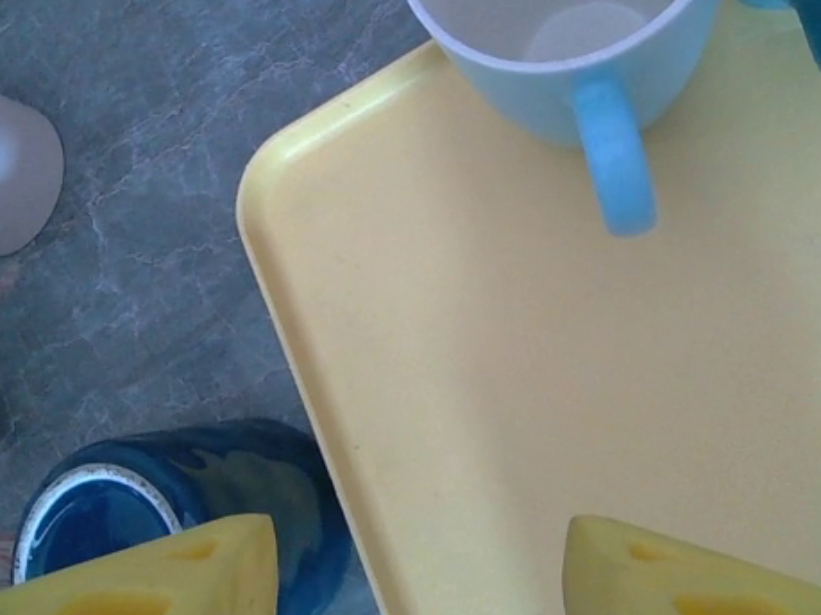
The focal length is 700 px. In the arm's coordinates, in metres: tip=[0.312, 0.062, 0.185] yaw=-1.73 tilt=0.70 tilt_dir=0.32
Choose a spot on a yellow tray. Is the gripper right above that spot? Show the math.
Yellow tray: pixel (557, 362)
Going straight down, the gripper lands at: (592, 455)
Error right in the image ≈ -0.011 m
Error up in the image ≈ 0.034 m
Image right, in the arm's axes = (cos(yaw), sin(yaw)) = (cos(-1.73), sin(-1.73)) = (-0.159, -0.987)
Image up, in the arm's axes = (-sin(yaw), cos(yaw)) = (0.987, -0.159)
Move = error right * image right + error up * image up = -0.011 * (-0.159, -0.987) + 0.034 * (0.987, -0.159) = (0.035, 0.005) m
Goal = tip + move = (0.312, 0.062) + (0.035, 0.005) = (0.347, 0.067) m
Distance to move = sqrt(0.035^2 + 0.005^2) = 0.035 m
Lined up (within 0.02 m)? 0.035 >= 0.02, so no
